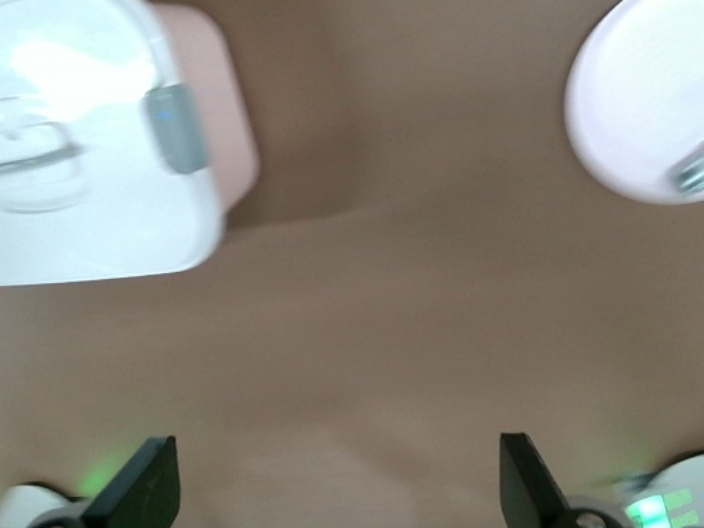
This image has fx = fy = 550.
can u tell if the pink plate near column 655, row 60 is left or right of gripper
Right.
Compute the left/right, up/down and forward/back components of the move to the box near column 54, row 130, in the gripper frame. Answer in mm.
It's 251 mm to the left, 120 mm up and 302 mm forward.
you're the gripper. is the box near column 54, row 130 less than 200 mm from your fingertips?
no
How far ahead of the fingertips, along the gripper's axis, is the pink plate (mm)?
299 mm from the fingertips.
